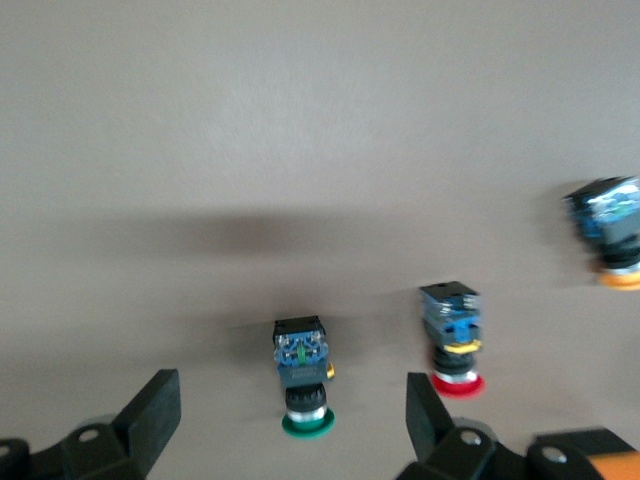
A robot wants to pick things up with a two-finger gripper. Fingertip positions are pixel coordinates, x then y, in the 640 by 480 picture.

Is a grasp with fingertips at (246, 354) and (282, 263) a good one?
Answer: No

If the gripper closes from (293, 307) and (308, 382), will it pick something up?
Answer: Yes

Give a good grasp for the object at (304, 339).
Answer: [[260, 350], [338, 342]]

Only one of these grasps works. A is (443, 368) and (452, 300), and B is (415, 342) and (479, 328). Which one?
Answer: B

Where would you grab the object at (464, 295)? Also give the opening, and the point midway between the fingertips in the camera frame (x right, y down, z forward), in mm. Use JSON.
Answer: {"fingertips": [[413, 343], [481, 326]], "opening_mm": 54, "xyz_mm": [95, 70, 291]}

